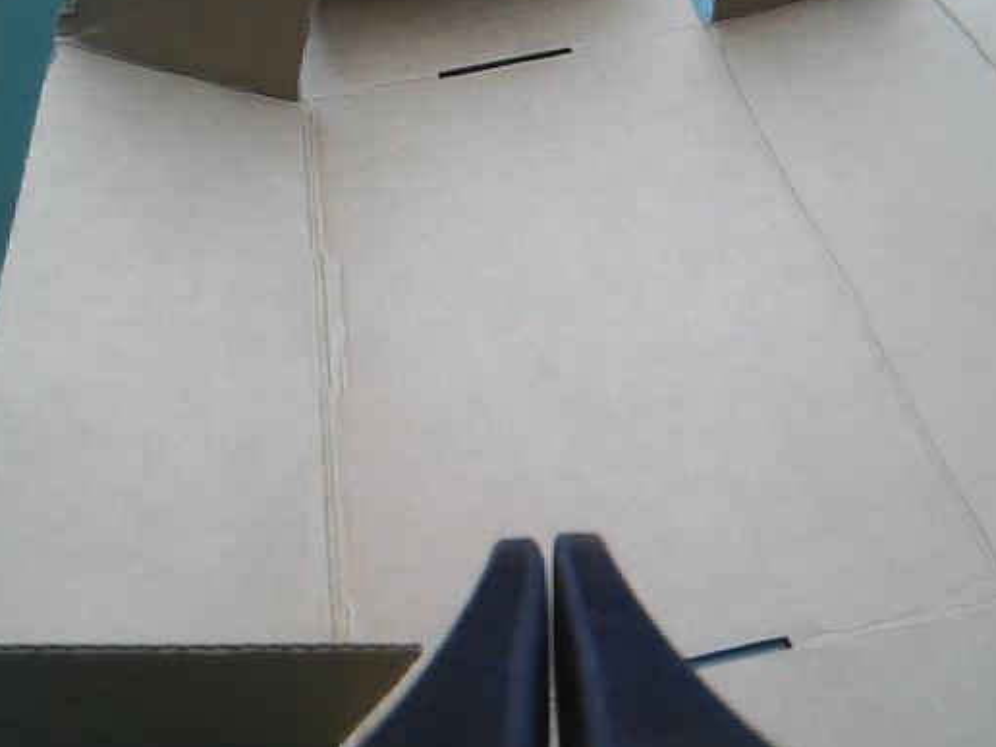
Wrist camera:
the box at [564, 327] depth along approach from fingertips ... 0.196m
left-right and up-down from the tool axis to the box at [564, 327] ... right by 0.009m; down by 0.031m
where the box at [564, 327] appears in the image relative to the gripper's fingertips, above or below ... above
